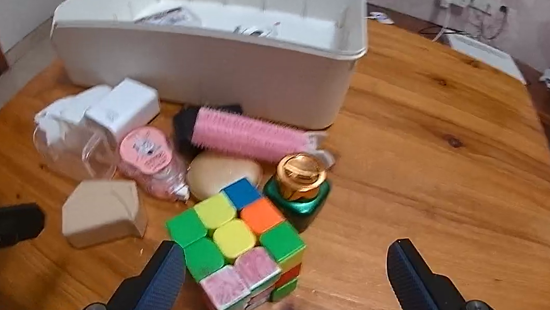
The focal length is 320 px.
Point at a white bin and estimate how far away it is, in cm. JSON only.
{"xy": [292, 76], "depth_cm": 23.6}
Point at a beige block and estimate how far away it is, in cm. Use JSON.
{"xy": [102, 210], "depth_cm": 18.3}
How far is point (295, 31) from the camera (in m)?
0.399
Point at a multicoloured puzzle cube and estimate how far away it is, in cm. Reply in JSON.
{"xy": [237, 273], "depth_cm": 14.2}
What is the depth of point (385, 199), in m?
0.244
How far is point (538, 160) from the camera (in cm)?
30.4
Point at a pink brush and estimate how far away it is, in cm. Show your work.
Pixel: (217, 130)
Edges: (193, 125), (332, 155)
Span in pixels = sqrt((332 - 193)**2 + (155 - 125)**2) = 142 px
Actual span ~ 10.2 cm
Depth = focal length * actual span / span in pixels = 320 * 10.2 / 142 = 23.0 cm
